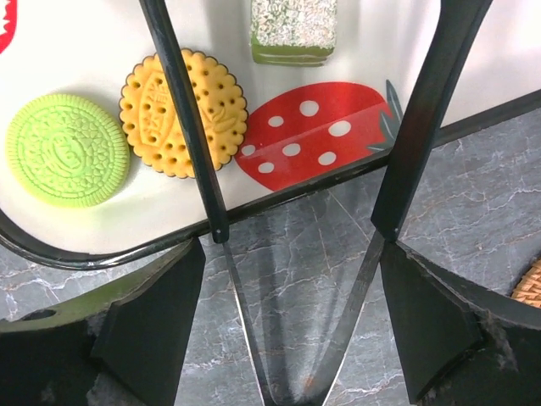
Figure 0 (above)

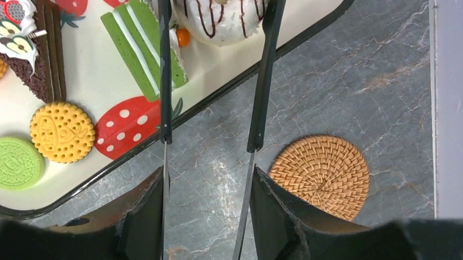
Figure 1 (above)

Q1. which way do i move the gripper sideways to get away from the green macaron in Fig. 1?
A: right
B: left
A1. A: right

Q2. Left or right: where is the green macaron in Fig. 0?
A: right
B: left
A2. B: left

